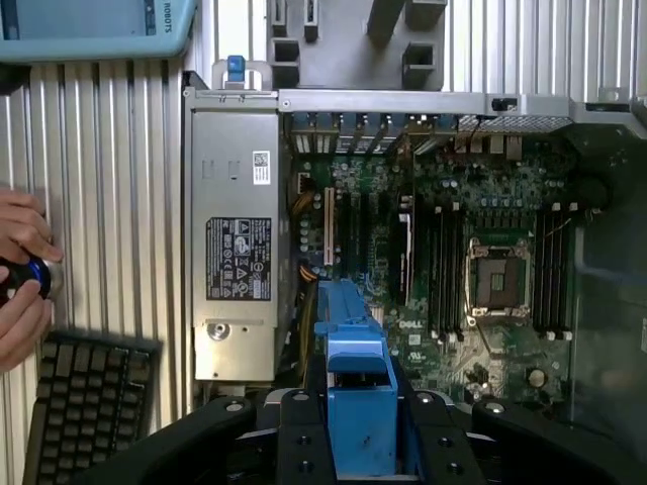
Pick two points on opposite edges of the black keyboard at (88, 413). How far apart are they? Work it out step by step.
Actual span ≈ 12.6 cm
Edges: (33, 406), (148, 421)
Apparent span = √((148 - 33)² + (421 - 406)²) = 116 px
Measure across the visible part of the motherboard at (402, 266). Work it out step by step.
Actual span ≈ 31.5 cm
Edges: (301, 263), (572, 273)
Apparent span = √((572 - 301)² + (273 - 263)²) = 271 px
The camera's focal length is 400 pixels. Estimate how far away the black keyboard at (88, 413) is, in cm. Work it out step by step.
Distance from the camera = focal length · actual span / apparent span = 400 · 12.6 / 116 = 43.4 cm
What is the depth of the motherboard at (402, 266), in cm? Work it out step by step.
Distance from the camera = focal length · actual span / apparent span = 400 · 31.5 / 271 = 46.5 cm
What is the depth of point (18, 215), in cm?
42.6
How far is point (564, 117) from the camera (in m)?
0.310
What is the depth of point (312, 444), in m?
0.086
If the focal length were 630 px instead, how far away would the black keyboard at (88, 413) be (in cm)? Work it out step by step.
Distance from the camera = focal length · actual span / apparent span = 630 · 12.6 / 116 = 68.4 cm
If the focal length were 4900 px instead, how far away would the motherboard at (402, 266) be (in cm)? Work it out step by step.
Distance from the camera = focal length · actual span / apparent span = 4900 · 31.5 / 271 = 569.6 cm
